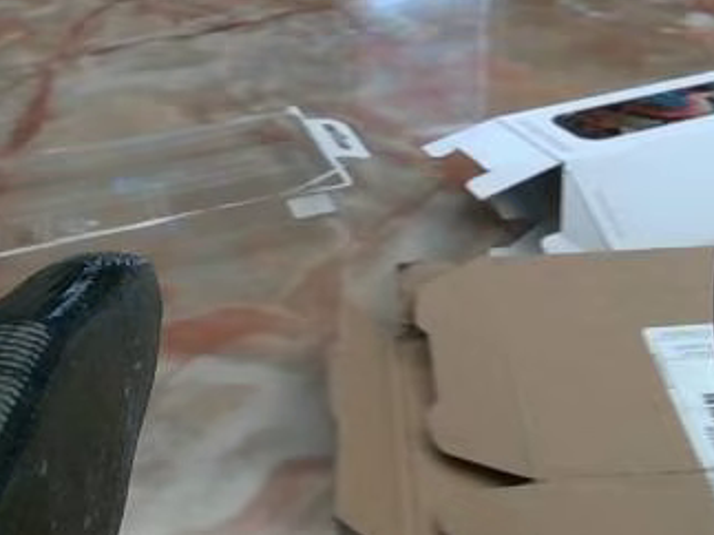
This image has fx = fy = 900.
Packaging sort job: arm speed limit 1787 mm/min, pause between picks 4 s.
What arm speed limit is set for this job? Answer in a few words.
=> 1787 mm/min
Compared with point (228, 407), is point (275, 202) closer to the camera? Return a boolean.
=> false
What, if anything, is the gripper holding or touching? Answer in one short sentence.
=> The gripper doesn't appear to be holding or touching anything.
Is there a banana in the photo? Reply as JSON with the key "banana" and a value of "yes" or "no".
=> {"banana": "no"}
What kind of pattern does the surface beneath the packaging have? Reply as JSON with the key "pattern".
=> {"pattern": "marbled"}
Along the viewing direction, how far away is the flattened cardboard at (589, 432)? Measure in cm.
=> 27.8 cm
